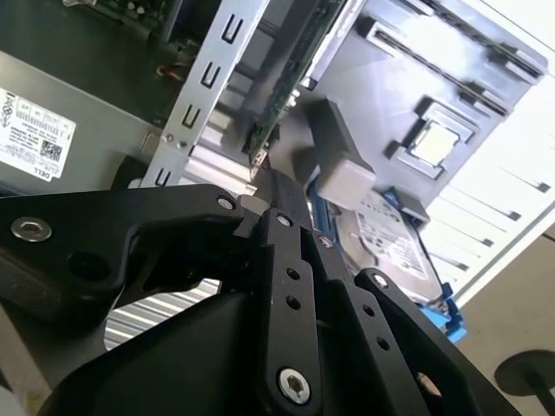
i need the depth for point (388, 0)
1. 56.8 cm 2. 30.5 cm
2. 30.5 cm
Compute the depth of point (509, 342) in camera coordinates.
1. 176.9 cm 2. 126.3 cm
1. 176.9 cm
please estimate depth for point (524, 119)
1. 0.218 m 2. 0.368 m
2. 0.368 m
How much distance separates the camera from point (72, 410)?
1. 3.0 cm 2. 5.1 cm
2. 5.1 cm
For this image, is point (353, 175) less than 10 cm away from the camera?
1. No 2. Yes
1. No
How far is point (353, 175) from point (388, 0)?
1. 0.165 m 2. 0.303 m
1. 0.165 m
